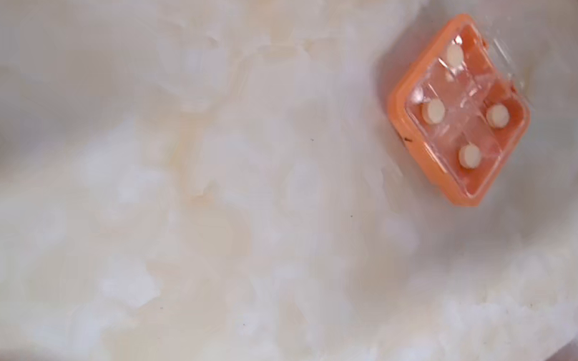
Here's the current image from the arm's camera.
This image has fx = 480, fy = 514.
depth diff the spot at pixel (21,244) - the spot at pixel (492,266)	-11 centimeters
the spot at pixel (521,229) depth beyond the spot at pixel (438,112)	5 centimeters
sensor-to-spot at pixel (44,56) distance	16 centimeters
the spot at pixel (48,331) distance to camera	16 centimeters
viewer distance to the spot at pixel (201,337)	19 centimeters
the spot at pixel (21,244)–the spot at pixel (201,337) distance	7 centimeters
